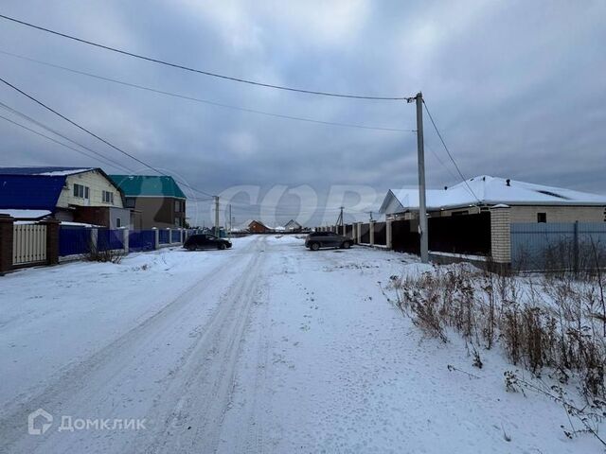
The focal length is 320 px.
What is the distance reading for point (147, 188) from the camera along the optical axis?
171 feet

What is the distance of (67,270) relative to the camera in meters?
11.8

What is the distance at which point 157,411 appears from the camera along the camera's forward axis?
2852mm

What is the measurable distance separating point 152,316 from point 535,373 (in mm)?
5855

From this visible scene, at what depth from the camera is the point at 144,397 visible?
10.1 feet

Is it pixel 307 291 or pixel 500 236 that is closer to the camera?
pixel 307 291

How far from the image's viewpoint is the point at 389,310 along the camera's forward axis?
603cm

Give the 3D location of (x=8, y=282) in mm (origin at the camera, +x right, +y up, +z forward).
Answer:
(-8560, -1608, 9328)

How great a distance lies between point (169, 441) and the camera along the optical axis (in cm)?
248

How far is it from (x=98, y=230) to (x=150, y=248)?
29.0 ft

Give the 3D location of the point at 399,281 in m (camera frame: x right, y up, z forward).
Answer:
(2.50, -1.41, 8.35)

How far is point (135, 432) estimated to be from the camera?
101 inches

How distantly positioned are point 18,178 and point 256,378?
3083 centimetres

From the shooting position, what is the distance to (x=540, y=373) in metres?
3.56

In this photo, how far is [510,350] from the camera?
4020 millimetres

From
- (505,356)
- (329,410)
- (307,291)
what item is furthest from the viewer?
(307,291)

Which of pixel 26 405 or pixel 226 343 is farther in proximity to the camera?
pixel 226 343

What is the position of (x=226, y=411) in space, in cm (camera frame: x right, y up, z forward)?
(-68, -164, 285)

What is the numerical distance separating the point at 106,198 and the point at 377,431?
126 ft

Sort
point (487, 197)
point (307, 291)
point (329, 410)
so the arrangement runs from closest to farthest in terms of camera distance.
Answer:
point (329, 410) < point (307, 291) < point (487, 197)

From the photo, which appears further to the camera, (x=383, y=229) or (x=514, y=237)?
(x=383, y=229)

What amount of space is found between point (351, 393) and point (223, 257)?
16.1 meters

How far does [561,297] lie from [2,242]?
50.9ft
